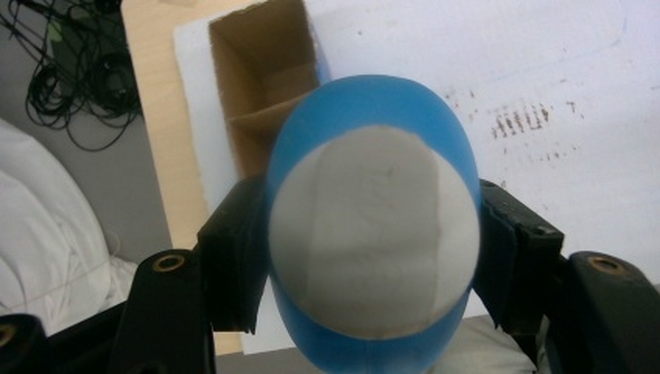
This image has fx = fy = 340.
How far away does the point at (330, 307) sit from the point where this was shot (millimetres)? 71
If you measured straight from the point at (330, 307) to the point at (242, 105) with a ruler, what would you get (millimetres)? 342
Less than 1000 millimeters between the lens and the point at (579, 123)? yes
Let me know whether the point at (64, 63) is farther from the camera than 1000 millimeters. yes
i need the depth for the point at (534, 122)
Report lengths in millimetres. 435
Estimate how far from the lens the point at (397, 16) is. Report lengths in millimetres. 461
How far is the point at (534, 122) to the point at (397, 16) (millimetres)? 230
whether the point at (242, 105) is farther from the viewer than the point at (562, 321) yes
